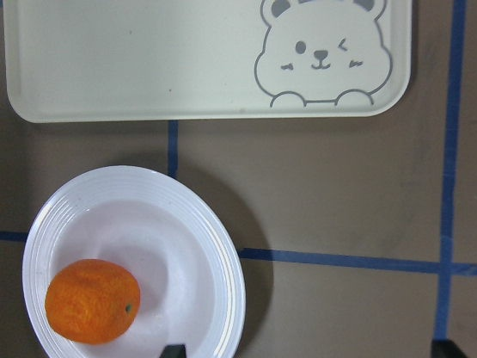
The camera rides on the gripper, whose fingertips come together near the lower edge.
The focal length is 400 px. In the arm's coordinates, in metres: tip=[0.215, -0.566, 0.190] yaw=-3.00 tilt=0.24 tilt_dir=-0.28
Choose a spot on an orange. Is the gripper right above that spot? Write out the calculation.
Orange: at (92, 296)
Going straight down, the gripper lands at: (339, 268)
Error right in the image: about -0.201 m
Error up in the image: about -0.015 m
Image right, in the arm's axes = (cos(yaw), sin(yaw)) = (cos(-3.00), sin(-3.00)) = (-0.990, -0.141)
Image up, in the arm's axes = (-sin(yaw), cos(yaw)) = (0.141, -0.990)
Move = error right * image right + error up * image up = -0.201 * (-0.990, -0.141) + (-0.015) * (0.141, -0.990) = (0.197, 0.043) m
Target = tip + move = (0.215, -0.566) + (0.197, 0.043) = (0.412, -0.523) m
Length of the move = sqrt(0.197^2 + 0.043^2) = 0.202 m
Lined up (within 0.02 m)? 0.202 >= 0.02, so no
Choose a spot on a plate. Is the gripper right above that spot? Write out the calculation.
Plate: at (132, 217)
Going straight down, the gripper lands at: (339, 268)
Error right in the image: about -0.186 m
Error up in the image: about 0.049 m
Image right, in the arm's axes = (cos(yaw), sin(yaw)) = (cos(-3.00), sin(-3.00)) = (-0.990, -0.141)
Image up, in the arm's axes = (-sin(yaw), cos(yaw)) = (0.141, -0.990)
Move = error right * image right + error up * image up = -0.186 * (-0.990, -0.141) + 0.049 * (0.141, -0.990) = (0.191, -0.022) m
Target = tip + move = (0.215, -0.566) + (0.191, -0.022) = (0.406, -0.588) m
Length of the move = sqrt(0.191^2 + (-0.022)^2) = 0.192 m
Lined up (within 0.02 m)? 0.192 >= 0.02, so no
